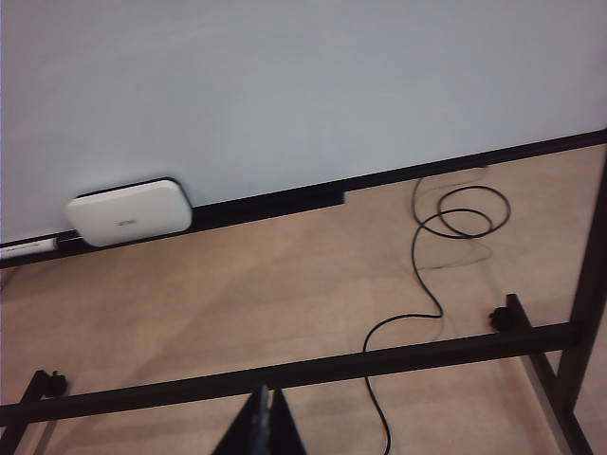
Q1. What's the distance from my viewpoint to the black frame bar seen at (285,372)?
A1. around 704 millimetres

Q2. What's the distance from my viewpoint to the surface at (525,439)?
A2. around 850 millimetres

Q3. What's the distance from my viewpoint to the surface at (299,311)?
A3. around 1241 millimetres

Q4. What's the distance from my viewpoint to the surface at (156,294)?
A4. around 1449 millimetres

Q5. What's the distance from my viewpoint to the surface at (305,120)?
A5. around 424 millimetres

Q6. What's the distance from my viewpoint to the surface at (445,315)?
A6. around 1112 millimetres

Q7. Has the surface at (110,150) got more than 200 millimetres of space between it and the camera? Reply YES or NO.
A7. YES

